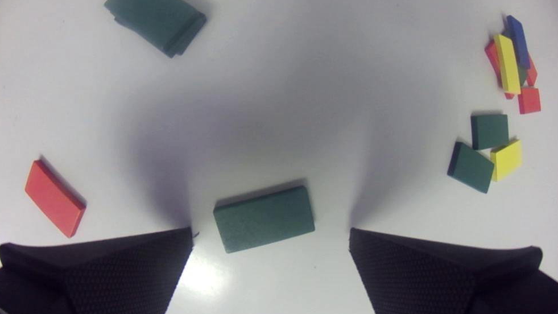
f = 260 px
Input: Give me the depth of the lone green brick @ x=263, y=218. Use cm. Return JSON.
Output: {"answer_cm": 11.3}
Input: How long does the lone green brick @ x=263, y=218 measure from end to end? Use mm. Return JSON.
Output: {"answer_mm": 42}
